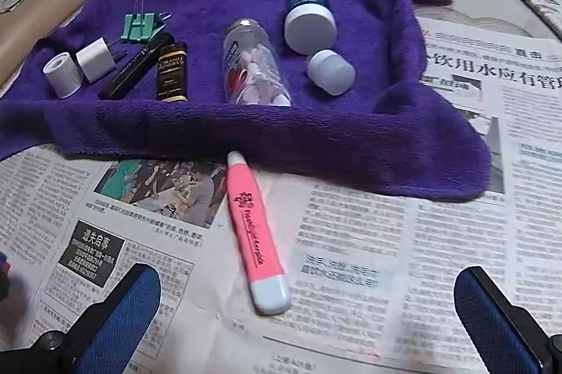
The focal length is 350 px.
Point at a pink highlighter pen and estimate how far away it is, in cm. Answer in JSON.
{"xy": [254, 229], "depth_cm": 15.4}
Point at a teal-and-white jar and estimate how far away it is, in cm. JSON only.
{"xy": [309, 10], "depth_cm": 21.3}
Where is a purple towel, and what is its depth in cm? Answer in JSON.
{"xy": [312, 134], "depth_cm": 16.1}
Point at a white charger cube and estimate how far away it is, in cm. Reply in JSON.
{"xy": [97, 59], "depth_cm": 24.0}
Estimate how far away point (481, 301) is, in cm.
8.7
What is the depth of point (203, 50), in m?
0.255
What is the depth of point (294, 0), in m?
0.228
